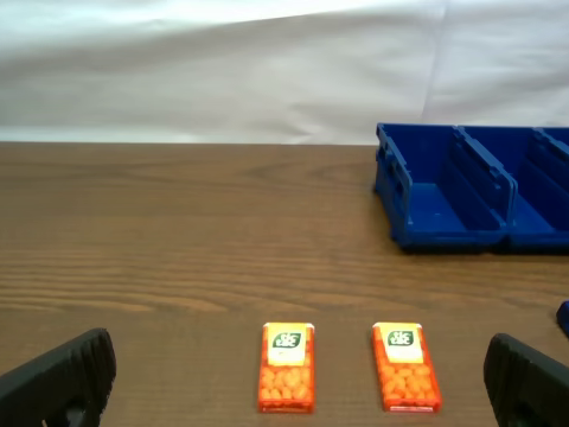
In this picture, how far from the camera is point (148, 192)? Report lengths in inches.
18.9 in

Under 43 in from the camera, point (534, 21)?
yes

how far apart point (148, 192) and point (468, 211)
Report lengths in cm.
37.5 cm

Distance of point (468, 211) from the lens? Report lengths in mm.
413 mm

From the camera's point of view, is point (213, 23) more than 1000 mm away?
no

